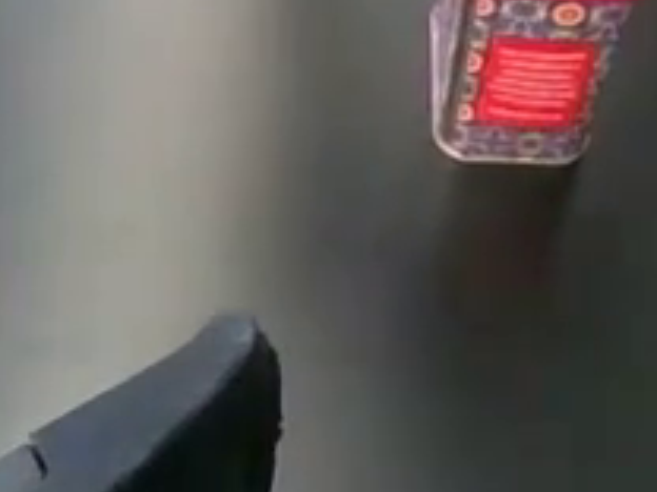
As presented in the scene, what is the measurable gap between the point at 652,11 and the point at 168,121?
0.164 m

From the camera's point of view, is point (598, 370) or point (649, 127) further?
point (649, 127)

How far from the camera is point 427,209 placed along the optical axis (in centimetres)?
29.4

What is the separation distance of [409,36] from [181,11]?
0.073 m

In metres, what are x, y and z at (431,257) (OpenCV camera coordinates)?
(0.029, 0.003, 0.286)

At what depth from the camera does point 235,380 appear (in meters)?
0.091

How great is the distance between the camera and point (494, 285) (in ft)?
0.926

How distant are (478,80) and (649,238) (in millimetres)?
71

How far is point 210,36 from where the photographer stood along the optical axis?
32.7 centimetres

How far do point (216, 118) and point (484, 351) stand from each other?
0.107 metres

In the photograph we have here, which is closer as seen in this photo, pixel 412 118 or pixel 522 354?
pixel 522 354

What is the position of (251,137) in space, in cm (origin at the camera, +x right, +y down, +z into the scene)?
(-2.2, -3.2, 30.7)

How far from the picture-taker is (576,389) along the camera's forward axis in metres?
0.267

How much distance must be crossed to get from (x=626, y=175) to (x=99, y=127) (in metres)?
0.157

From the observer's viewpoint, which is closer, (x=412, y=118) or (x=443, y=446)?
(x=443, y=446)

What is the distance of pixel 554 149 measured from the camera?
0.961 ft

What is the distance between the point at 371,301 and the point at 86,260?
77mm

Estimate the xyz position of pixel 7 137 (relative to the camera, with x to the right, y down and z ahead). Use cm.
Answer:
(-9.0, -3.2, 30.6)

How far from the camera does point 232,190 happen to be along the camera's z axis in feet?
0.975

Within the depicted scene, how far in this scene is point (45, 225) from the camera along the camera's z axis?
29.2 centimetres

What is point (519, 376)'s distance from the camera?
0.269 m
